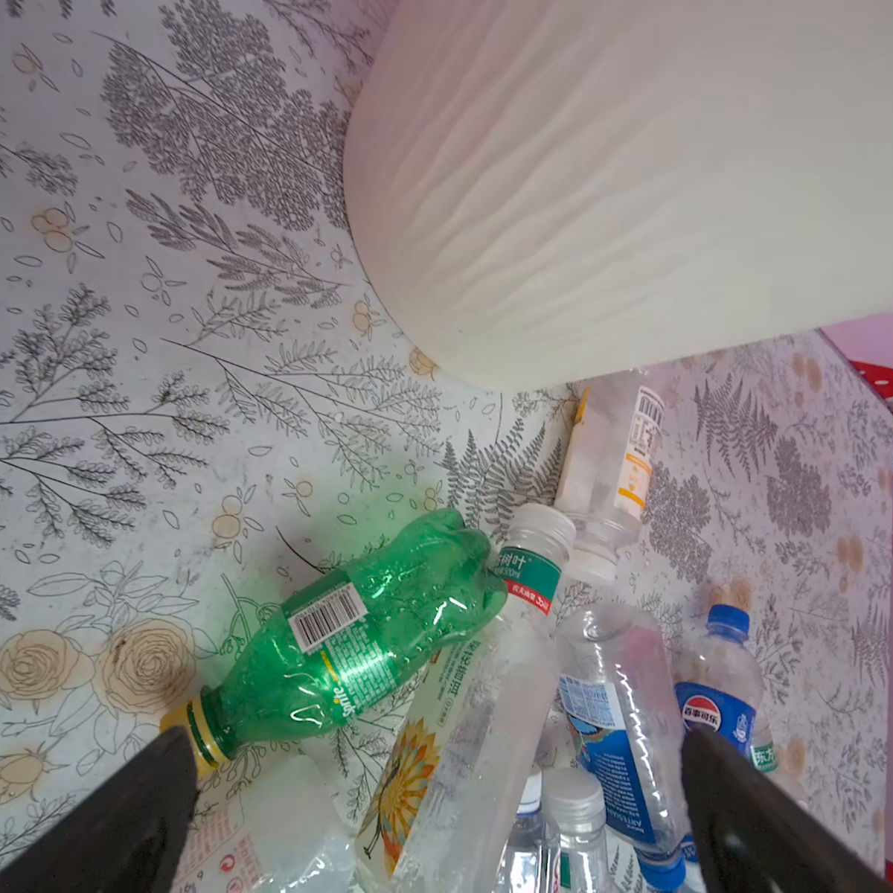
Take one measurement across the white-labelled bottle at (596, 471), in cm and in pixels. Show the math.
Actual span ≈ 5.6 cm
Endpoints: (564, 464), (649, 484)
Span in the image = √((649 − 564)² + (484 − 464)²) = 87 px
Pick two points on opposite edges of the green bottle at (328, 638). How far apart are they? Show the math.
Actual span ≈ 5.8 cm
Endpoints: (297, 592), (372, 704)
Span in the image = √((372 − 297)² + (704 − 592)²) = 135 px
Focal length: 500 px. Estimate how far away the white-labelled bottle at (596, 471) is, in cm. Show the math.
Depth = focal length × actual span / span in the image = 500 × 5.6 / 87 = 32.2 cm
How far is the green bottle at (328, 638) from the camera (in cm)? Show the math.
Depth = focal length × actual span / span in the image = 500 × 5.8 / 135 = 21.5 cm
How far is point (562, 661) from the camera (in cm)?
33.4
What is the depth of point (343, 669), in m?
0.214
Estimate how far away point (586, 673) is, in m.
0.331
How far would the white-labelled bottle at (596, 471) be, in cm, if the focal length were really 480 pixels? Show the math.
Depth = focal length × actual span / span in the image = 480 × 5.6 / 87 = 30.9 cm
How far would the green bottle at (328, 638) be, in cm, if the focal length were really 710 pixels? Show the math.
Depth = focal length × actual span / span in the image = 710 × 5.8 / 135 = 30.5 cm
